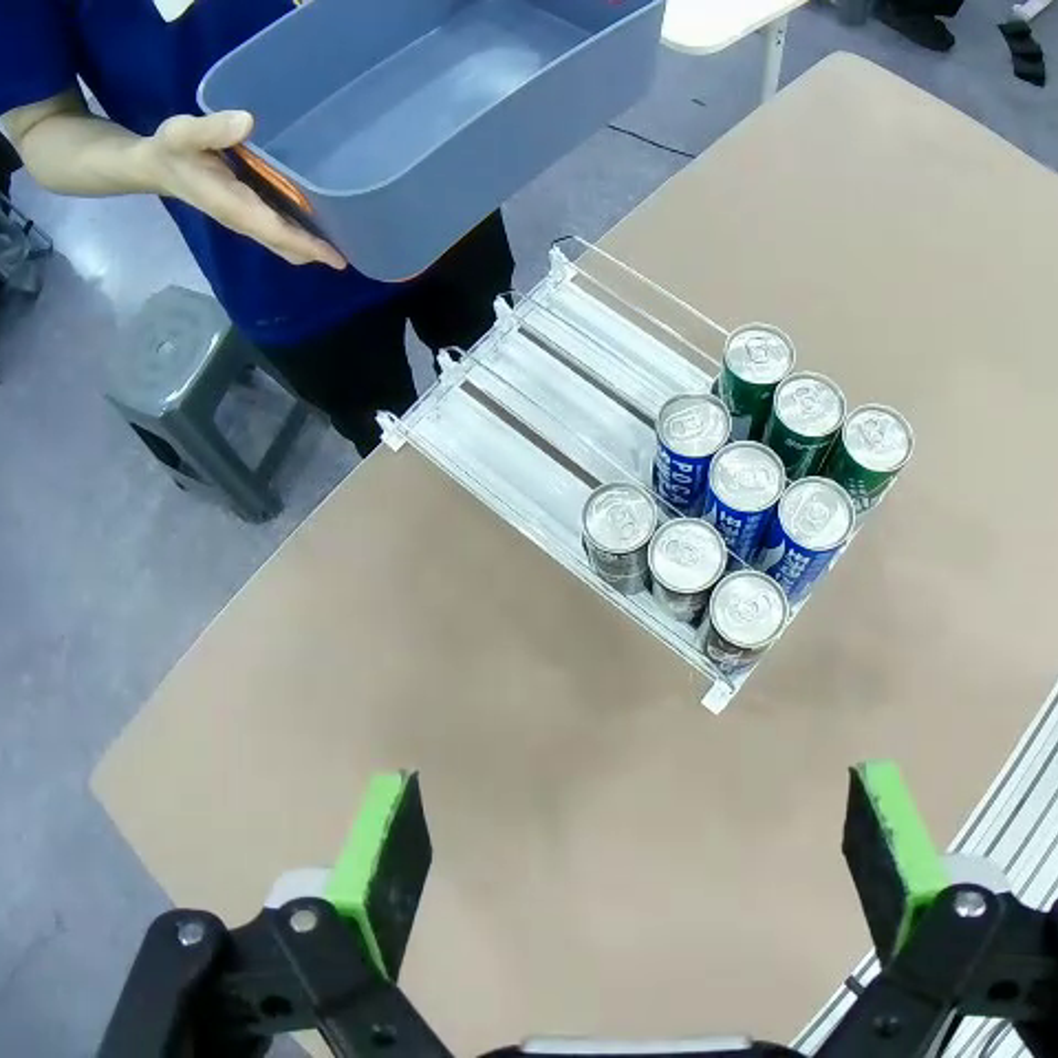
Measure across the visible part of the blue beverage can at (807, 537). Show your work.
True size ≈ 4.7 cm
Edge pixels: (775, 521), (838, 553)
Size in pixels = √((838 - 775)² + (553 - 521)²) = 71 px
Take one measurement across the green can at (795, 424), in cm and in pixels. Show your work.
True size ≈ 4.7 cm
Edge pixels: (770, 418), (837, 434)
Size in pixels = √((837 - 770)² + (434 - 418)²) = 69 px
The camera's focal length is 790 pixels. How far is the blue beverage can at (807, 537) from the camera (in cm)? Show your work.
Depth = focal length · true size / size in pixels = 790 · 4.7 / 71 = 52.3 cm
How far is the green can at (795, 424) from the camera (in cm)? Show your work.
Depth = focal length · true size / size in pixels = 790 · 4.7 / 69 = 53.8 cm
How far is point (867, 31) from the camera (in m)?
2.12
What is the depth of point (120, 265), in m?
1.86
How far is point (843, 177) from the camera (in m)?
0.79
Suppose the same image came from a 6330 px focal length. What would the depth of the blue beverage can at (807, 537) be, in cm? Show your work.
Depth = focal length · true size / size in pixels = 6330 · 4.7 / 71 = 419.0 cm
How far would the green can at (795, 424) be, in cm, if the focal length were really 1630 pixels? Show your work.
Depth = focal length · true size / size in pixels = 1630 · 4.7 / 69 = 111.0 cm
